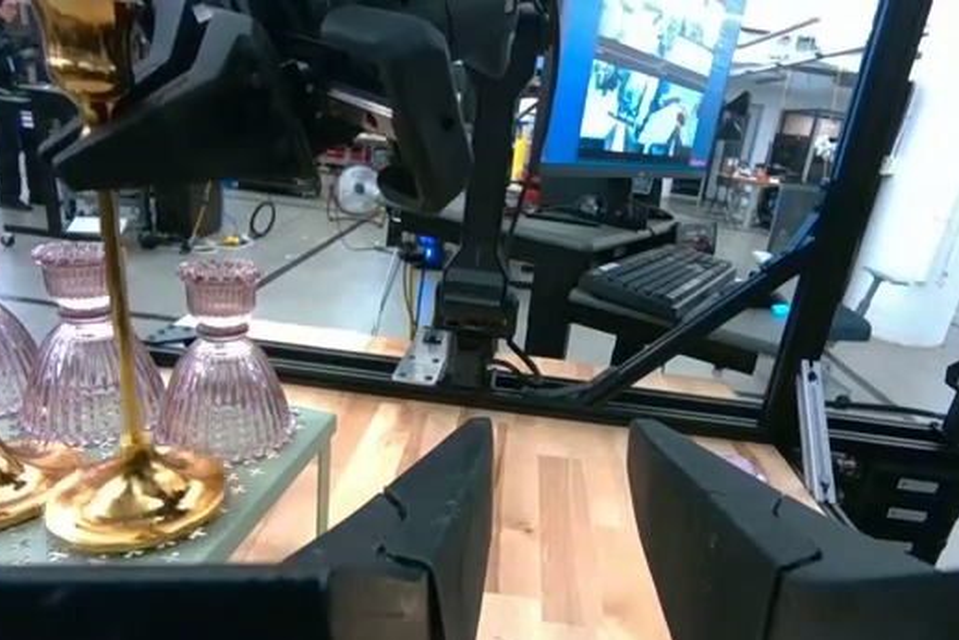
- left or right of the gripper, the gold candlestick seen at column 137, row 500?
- Left.
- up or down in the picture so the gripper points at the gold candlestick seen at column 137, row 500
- Down.
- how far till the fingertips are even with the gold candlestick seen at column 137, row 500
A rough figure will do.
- 11 cm.
